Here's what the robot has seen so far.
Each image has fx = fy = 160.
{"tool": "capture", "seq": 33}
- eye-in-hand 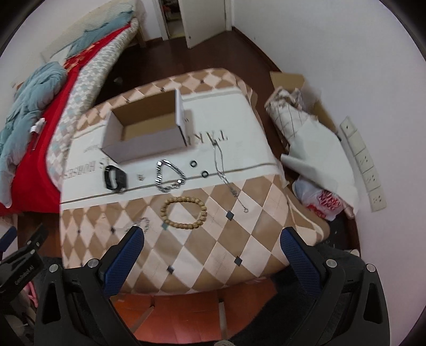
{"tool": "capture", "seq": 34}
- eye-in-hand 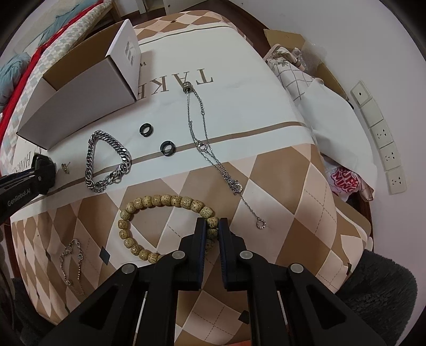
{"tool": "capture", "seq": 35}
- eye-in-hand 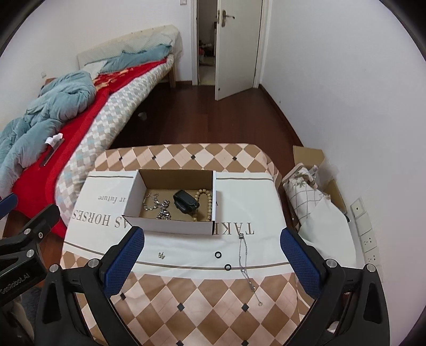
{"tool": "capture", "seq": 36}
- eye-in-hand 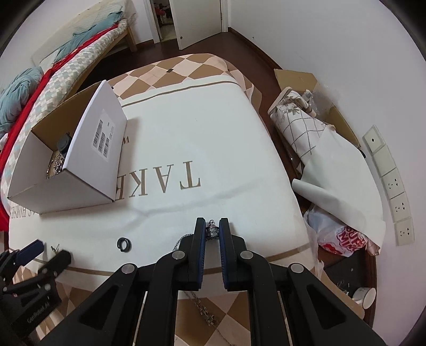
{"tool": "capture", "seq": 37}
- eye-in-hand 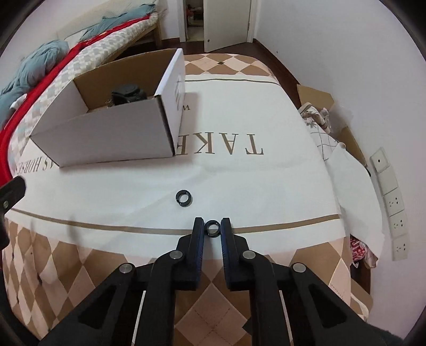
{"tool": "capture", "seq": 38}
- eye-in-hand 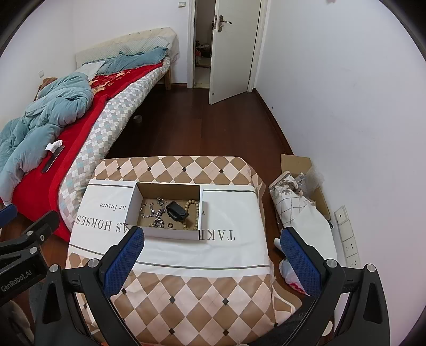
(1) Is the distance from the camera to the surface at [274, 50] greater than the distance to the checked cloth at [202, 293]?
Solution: Yep
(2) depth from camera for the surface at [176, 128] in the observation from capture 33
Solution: Its depth is about 284 mm.
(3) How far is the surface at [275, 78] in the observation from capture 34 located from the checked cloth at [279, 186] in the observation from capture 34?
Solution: It's about 137 mm.
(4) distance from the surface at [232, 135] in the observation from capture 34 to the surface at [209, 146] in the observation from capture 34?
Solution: approx 25 mm
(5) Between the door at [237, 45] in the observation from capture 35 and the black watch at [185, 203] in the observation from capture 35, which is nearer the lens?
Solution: Closer: the black watch
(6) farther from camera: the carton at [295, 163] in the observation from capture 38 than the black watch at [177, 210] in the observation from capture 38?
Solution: Yep
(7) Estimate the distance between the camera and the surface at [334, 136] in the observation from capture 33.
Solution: About 600 mm from the camera.
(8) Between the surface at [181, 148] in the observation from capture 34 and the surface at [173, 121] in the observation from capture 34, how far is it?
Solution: About 32 mm.
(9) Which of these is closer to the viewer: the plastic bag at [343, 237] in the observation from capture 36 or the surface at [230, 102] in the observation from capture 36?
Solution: the surface at [230, 102] in the observation from capture 36
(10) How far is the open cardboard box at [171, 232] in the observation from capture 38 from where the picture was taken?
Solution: Around 352 mm.
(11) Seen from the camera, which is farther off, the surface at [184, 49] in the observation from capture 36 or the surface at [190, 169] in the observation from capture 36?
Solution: It's the surface at [184, 49] in the observation from capture 36.
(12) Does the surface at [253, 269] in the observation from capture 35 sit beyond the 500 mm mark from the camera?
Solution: Nope
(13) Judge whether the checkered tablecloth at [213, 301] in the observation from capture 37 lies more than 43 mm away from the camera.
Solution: Yep
